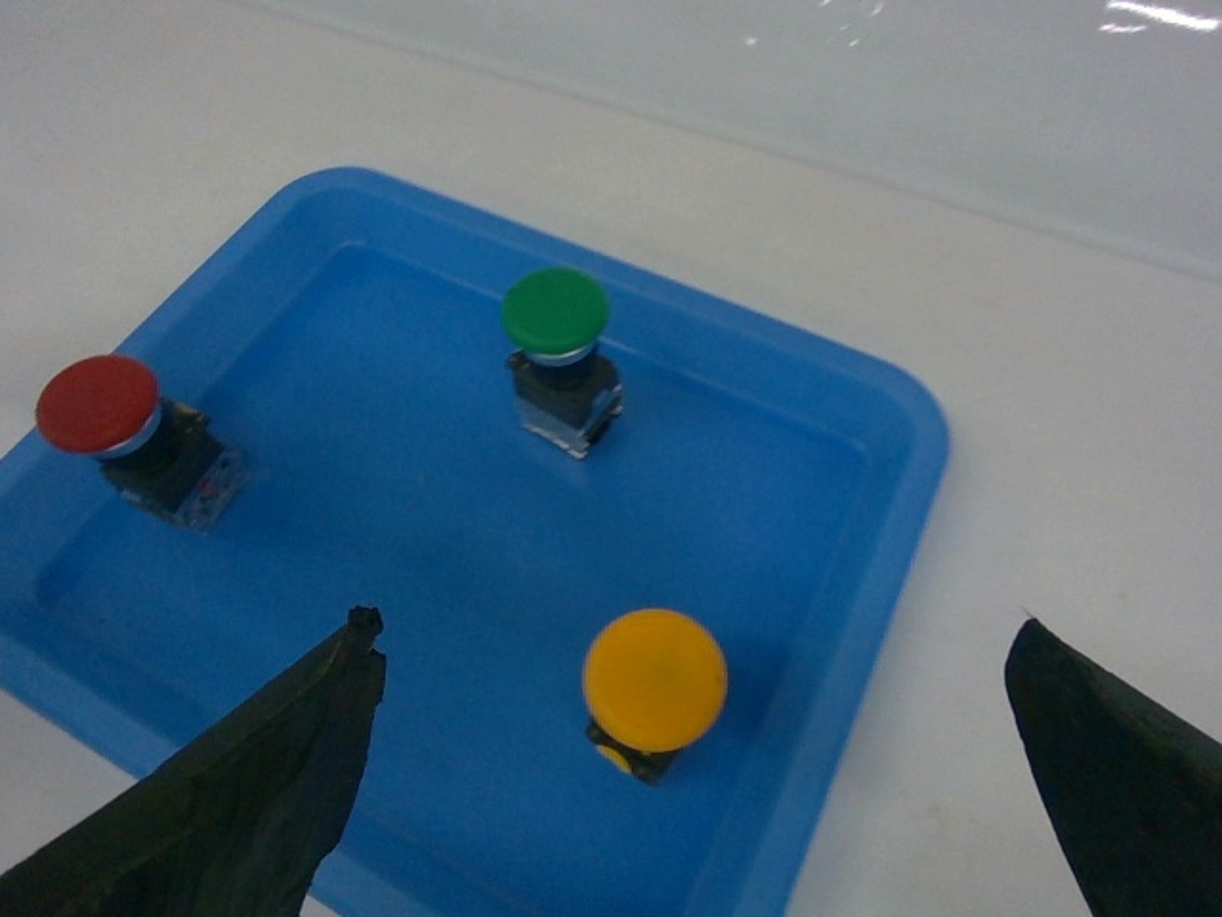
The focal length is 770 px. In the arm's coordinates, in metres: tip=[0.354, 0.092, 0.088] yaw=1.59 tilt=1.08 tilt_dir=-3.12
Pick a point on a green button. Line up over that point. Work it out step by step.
Green button: pixel (556, 316)
Where the gripper would land: (656, 837)
Offset right in the image ~ -0.038 m
Offset up in the image ~ 0.167 m
Image right, in the arm's axes = (cos(yaw), sin(yaw)) = (cos(1.59), sin(1.59)) = (-0.019, 1.000)
Image up, in the arm's axes = (-sin(yaw), cos(yaw)) = (-1.000, -0.019)
Move = offset right * image right + offset up * image up = -0.038 * (-0.019, 1.000) + 0.167 * (-1.000, -0.019) = (-0.166, -0.041) m
Goal = tip + move = (0.354, 0.092) + (-0.166, -0.041) = (0.188, 0.051) m
Distance to move = sqrt((-0.166)**2 + (-0.041)**2) = 0.171 m
Lined up to begin with (within 0.02 m)? 0.171 >= 0.02, so no
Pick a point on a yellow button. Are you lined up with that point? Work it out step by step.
Yellow button: pixel (653, 681)
Where the gripper would land: (656, 837)
Offset right in the image ~ -0.002 m
Offset up in the image ~ 0.032 m
Image right, in the arm's axes = (cos(yaw), sin(yaw)) = (cos(1.59), sin(1.59)) = (-0.019, 1.000)
Image up, in the arm's axes = (-sin(yaw), cos(yaw)) = (-1.000, -0.019)
Move = offset right * image right + offset up * image up = -0.002 * (-0.019, 1.000) + 0.032 * (-1.000, -0.019) = (-0.032, -0.003) m
Goal = tip + move = (0.354, 0.092) + (-0.032, -0.003) = (0.322, 0.089) m
Distance to move = sqrt((-0.032)**2 + (-0.003)**2) = 0.032 m
Lined up (within 0.02 m)? 0.032 >= 0.02, so no
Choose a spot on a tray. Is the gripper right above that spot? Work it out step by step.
Tray: pixel (384, 554)
Where the gripper would land: (656, 837)
Offset right in the image ~ -0.113 m
Offset up in the image ~ 0.106 m
Image right, in the arm's axes = (cos(yaw), sin(yaw)) = (cos(1.59), sin(1.59)) = (-0.019, 1.000)
Image up, in the arm's axes = (-sin(yaw), cos(yaw)) = (-1.000, -0.019)
Move = offset right * image right + offset up * image up = -0.113 * (-0.019, 1.000) + 0.106 * (-1.000, -0.019) = (-0.104, -0.115) m
Goal = tip + move = (0.354, 0.092) + (-0.104, -0.115) = (0.250, -0.023) m
Distance to move = sqrt((-0.104)**2 + (-0.115)**2) = 0.155 m
Lined up (within 0.02 m)? 0.155 >= 0.02, so no
